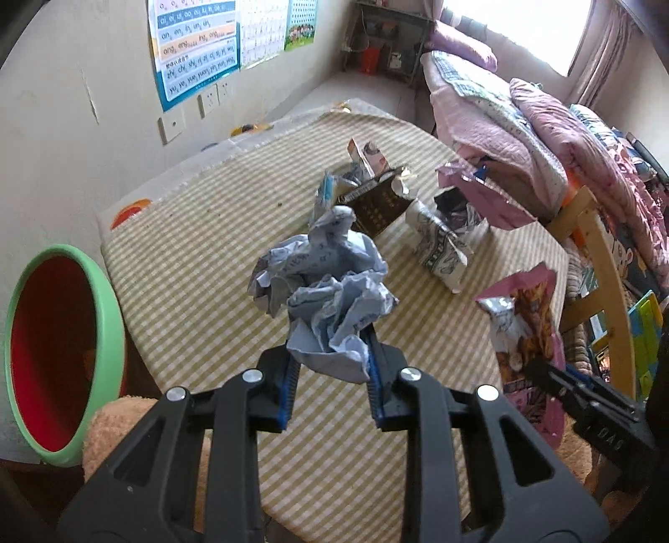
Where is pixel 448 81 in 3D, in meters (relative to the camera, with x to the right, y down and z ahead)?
(0.441, -0.692, 0.729)

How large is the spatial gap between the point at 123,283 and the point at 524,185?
0.656 metres

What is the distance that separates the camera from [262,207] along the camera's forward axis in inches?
10.67

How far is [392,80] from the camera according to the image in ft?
6.163

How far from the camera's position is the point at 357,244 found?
0.098m

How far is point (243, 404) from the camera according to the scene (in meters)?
0.062

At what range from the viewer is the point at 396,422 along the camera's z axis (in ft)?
0.207

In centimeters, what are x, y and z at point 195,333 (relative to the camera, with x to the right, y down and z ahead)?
(-11.7, 6.0, 18.9)

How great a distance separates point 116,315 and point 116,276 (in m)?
0.052

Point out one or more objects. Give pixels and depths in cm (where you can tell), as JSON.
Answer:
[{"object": "checked tablecloth", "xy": [201, 259], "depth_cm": 22.8}, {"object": "blue-white wrapper", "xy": [326, 196], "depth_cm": 22.3}, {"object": "patterned white pack", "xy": [443, 251], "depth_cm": 23.0}, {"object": "pink bag", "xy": [485, 196], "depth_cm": 25.1}, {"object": "dark brown carton", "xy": [376, 209], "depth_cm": 25.0}, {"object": "wooden chair", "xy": [594, 251]}]

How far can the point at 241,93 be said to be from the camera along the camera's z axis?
0.786 metres

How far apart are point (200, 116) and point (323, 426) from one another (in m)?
0.855

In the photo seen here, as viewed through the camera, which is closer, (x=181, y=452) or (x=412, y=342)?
(x=181, y=452)

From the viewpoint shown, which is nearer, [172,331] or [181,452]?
[181,452]

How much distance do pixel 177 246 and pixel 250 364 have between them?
0.471 feet

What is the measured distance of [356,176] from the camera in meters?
0.258

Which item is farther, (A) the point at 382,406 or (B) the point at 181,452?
(A) the point at 382,406

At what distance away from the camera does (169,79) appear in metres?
0.435
